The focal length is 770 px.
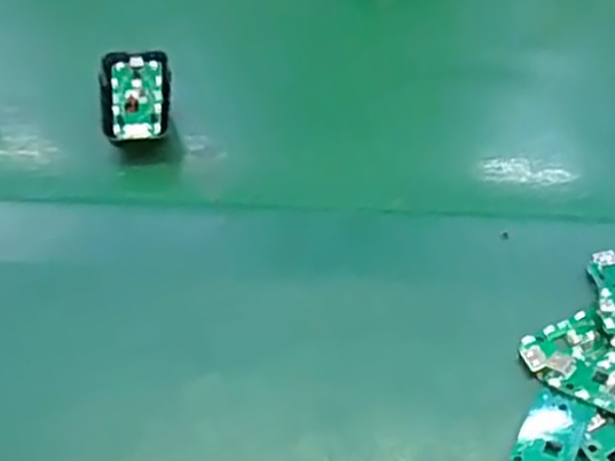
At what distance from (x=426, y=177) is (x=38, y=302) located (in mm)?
474

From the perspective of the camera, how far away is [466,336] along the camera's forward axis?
41.2 centimetres

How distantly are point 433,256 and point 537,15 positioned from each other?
17.37 inches

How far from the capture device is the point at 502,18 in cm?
78.1

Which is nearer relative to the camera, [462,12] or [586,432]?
[586,432]

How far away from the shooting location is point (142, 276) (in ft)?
1.493

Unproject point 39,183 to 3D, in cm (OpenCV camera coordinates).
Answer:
(-16.5, -2.9, 50.6)

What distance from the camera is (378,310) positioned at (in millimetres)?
429

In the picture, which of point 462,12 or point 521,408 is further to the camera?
point 462,12

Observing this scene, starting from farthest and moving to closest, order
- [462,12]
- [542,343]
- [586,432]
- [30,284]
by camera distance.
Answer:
[462,12] > [30,284] > [542,343] > [586,432]

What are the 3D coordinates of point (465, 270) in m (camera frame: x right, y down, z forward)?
(0.092, 0.023, 0.441)

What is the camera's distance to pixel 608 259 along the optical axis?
0.440 meters

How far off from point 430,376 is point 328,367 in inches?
2.12

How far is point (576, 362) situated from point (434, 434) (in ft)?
0.286

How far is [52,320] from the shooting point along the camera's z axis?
1.427 ft

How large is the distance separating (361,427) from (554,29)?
0.572 metres

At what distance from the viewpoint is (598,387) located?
0.375 metres

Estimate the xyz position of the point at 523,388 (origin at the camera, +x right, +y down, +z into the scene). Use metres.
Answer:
(0.112, 0.082, 0.390)

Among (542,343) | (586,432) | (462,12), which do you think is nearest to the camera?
(586,432)

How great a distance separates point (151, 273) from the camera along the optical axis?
0.455m

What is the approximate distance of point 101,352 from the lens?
42.3 centimetres

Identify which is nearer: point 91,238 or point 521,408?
point 521,408
